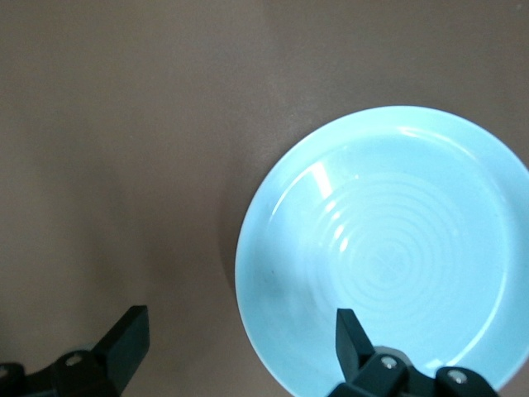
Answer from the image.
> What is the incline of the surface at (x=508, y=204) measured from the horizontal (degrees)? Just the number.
24
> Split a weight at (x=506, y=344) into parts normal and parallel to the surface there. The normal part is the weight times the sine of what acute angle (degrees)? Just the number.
59
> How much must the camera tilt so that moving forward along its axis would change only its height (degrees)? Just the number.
3
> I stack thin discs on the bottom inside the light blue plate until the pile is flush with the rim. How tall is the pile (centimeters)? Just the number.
1.2
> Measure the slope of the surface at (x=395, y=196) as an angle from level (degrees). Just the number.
1
